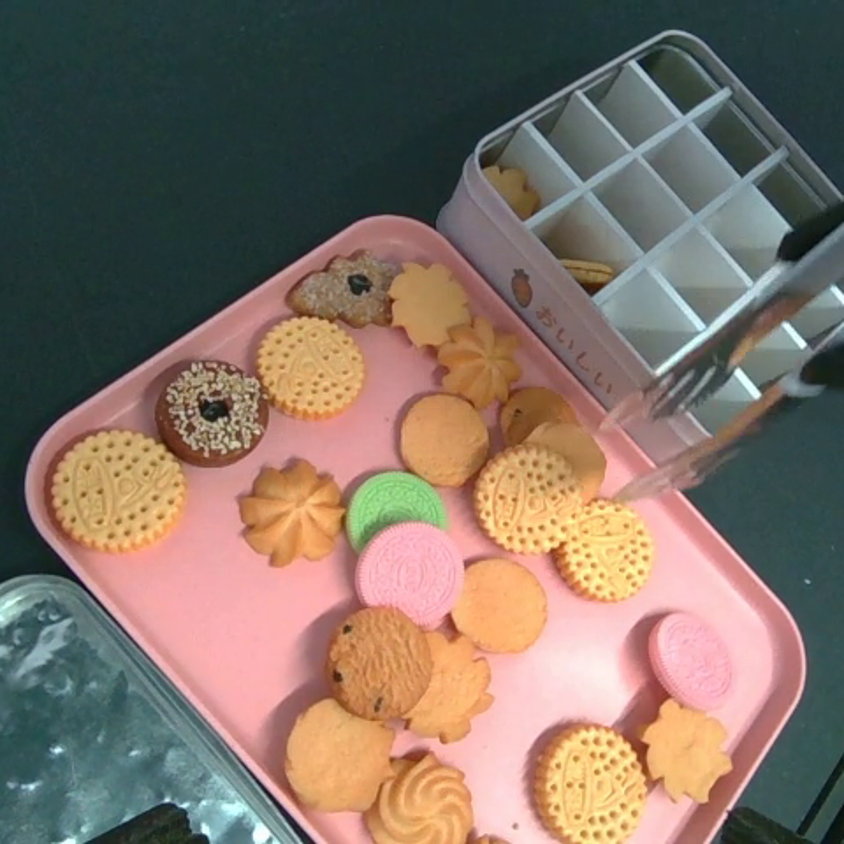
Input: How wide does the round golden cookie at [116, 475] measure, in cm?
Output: 4.8 cm
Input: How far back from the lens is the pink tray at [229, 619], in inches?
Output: 11.8 in
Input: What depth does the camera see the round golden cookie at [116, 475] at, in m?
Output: 0.294 m
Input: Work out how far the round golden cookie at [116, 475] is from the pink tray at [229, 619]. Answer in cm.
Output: 7.1 cm
